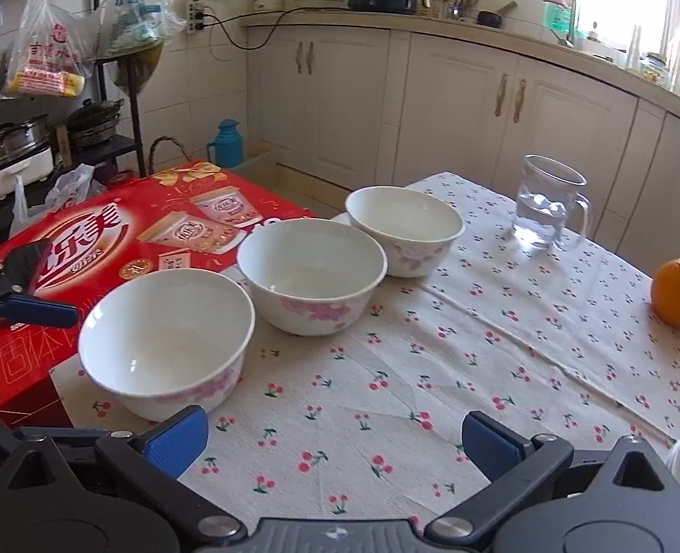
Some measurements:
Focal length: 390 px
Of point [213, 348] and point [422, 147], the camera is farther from point [422, 147].
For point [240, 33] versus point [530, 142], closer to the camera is point [530, 142].
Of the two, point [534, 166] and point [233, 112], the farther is point [233, 112].
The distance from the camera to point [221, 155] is 1.57 meters.
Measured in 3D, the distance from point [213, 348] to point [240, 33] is 1.75 meters.
